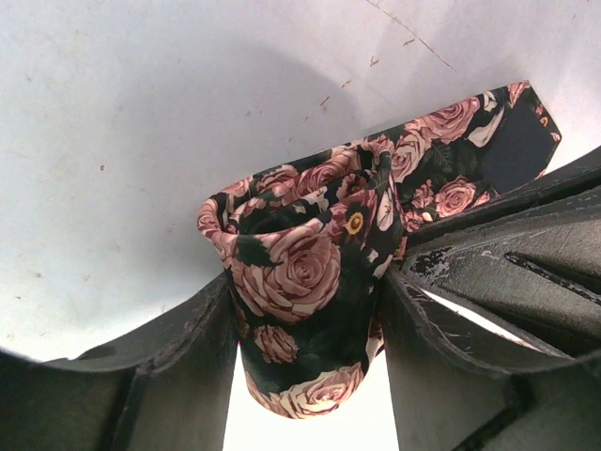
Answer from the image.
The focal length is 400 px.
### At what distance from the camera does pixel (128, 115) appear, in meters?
Estimated at 0.123 m.

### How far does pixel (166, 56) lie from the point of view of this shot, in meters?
About 0.123 m from the camera.

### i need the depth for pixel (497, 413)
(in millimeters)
I'd say 53 mm.

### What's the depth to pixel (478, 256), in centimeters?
Estimated at 12.4 cm.

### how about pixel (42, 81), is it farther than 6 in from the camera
No.

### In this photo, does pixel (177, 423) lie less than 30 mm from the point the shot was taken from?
No.

